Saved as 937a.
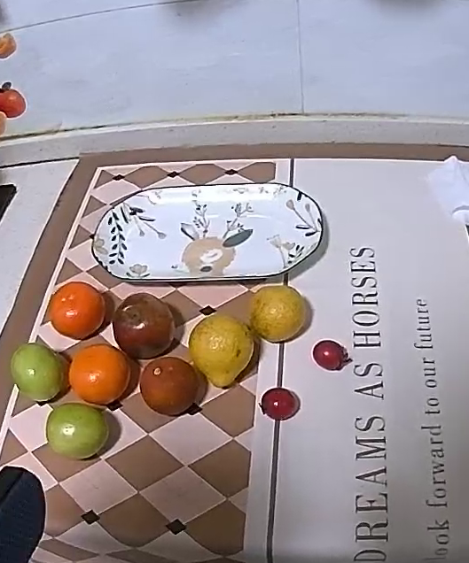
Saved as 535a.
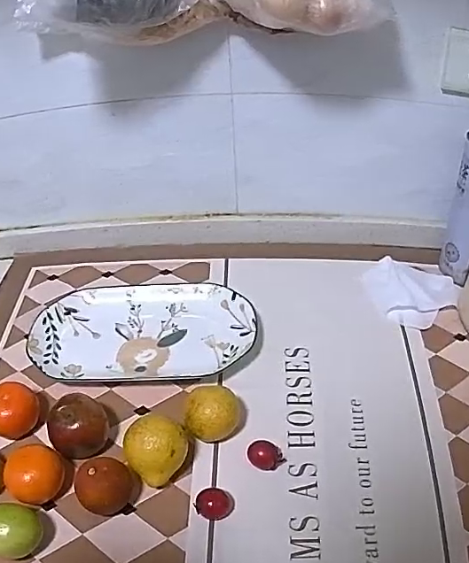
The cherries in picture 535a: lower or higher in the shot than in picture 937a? lower
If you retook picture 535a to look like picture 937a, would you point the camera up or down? down
